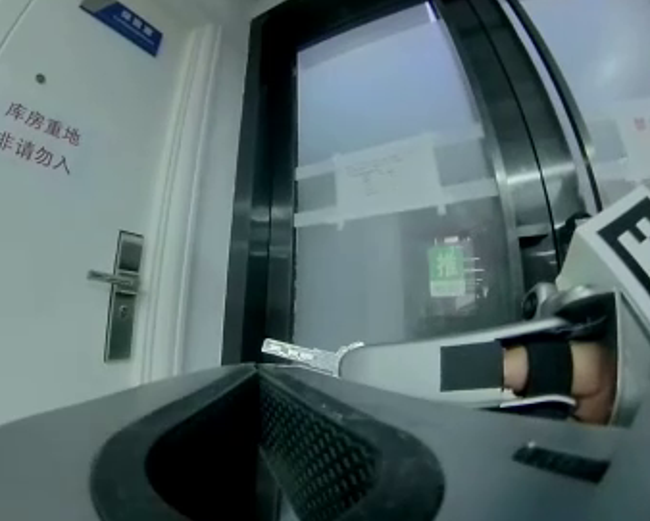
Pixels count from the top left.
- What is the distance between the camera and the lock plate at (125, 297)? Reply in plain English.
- 60.6 centimeters.
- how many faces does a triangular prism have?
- a triangular prism has five faces.
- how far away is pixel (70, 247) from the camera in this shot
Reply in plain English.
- About 47.8 centimeters.
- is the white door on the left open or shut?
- shut
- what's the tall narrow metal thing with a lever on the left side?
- a door handle with its plate
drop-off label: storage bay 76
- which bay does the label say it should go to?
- bay 76
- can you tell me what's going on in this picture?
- a gripper's view of a white door with red chinese writing next to a dark-framed glass panel with papers taped on it, with fingers strapped into a pale device on the right.
